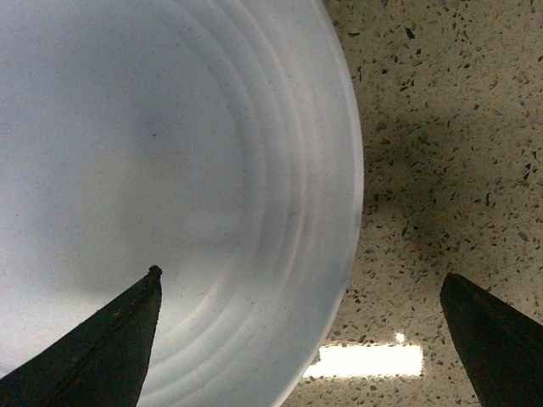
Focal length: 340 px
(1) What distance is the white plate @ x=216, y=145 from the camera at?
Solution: 4.7 inches.
